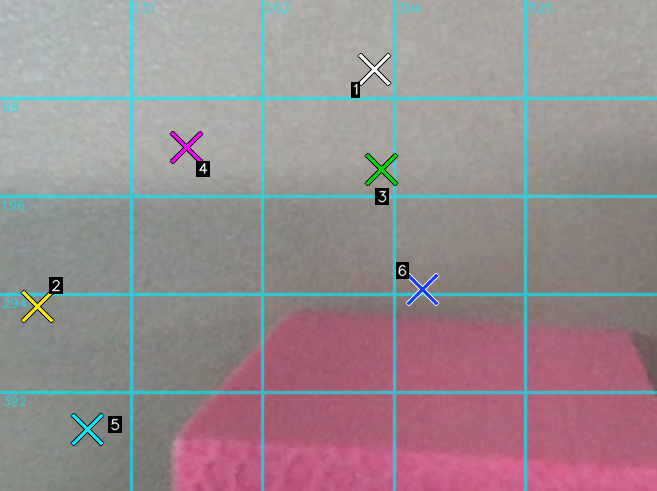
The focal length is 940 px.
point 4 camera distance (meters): 0.165
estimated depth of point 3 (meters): 0.159
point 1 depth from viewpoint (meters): 0.156
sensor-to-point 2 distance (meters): 0.174
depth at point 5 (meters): 0.176
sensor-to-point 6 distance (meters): 0.161
